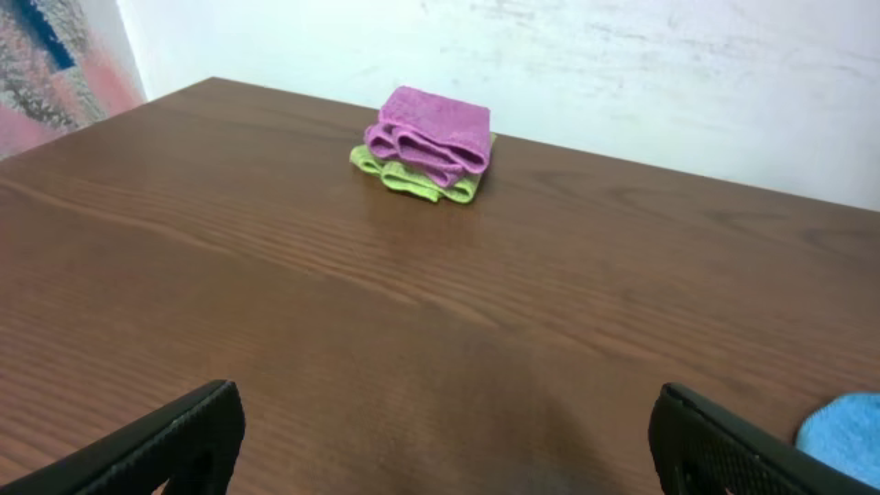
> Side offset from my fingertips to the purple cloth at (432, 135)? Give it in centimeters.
1.0 centimeters left.
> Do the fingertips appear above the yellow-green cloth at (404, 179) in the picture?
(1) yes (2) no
(2)
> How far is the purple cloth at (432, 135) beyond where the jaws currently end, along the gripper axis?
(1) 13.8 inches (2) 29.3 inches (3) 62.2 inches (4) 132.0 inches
(1)
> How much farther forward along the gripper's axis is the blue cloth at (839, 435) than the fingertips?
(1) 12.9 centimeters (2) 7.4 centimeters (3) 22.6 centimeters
(1)
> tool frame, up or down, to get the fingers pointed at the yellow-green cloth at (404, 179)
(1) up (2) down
(2)
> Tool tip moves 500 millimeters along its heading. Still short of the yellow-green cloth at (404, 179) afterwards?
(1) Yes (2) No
(2)
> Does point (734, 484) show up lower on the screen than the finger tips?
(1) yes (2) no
(1)
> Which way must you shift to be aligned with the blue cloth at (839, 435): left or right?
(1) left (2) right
(2)
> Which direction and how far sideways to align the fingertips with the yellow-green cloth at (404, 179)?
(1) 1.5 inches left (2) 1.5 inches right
(1)
